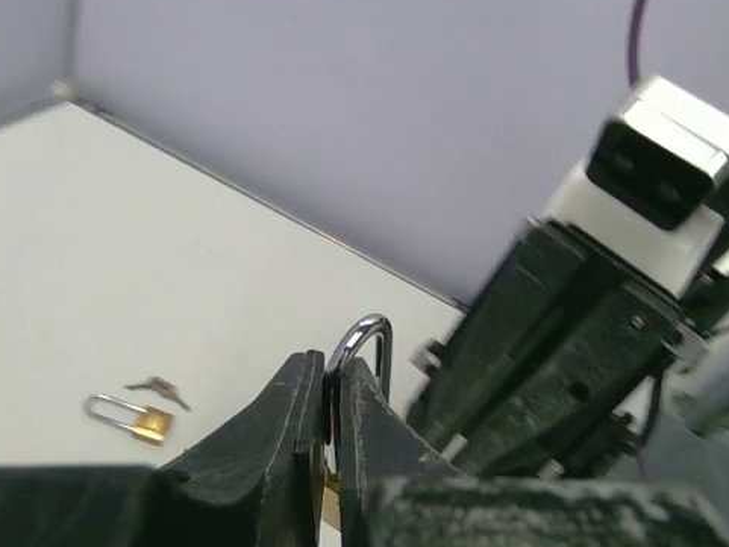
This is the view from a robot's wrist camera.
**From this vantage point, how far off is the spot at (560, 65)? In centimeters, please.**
68.5 centimeters

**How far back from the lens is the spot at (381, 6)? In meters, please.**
0.709 meters

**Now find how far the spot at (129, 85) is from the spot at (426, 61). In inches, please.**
17.4 inches

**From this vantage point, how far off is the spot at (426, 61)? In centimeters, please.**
72.6 centimeters

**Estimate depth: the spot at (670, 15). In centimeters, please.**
62.5 centimeters

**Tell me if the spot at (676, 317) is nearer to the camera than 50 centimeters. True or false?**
true

